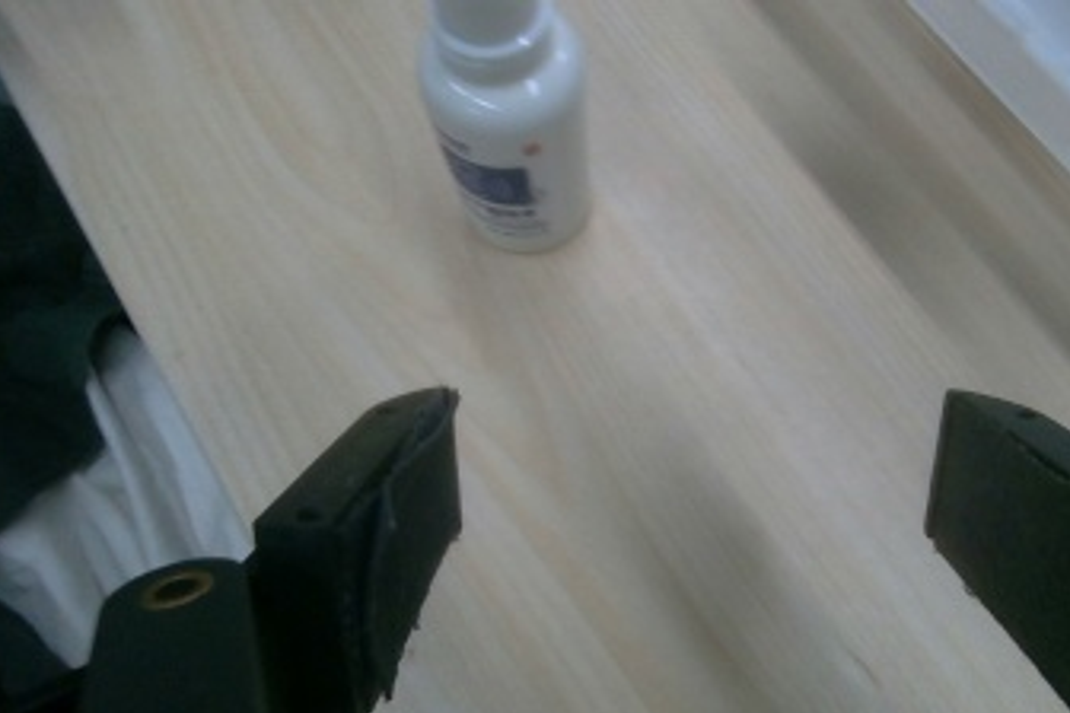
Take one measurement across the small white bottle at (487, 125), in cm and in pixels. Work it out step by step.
Actual size ≈ 2.8 cm
Opposite edges: (433, 127), (585, 122)
Size in the image = √((585 − 433)² + (127 − 122)²) = 152 px
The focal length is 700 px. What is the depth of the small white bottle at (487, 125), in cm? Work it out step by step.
Distance from the camera = focal length × actual size ÷ size in the image = 700 × 2.8 ÷ 152 = 12.9 cm
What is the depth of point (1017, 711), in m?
0.144
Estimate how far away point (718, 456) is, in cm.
15.6
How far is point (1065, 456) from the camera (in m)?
0.076
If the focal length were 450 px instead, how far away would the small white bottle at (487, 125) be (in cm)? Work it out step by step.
Distance from the camera = focal length × actual size ÷ size in the image = 450 × 2.8 ÷ 152 = 8.3 cm
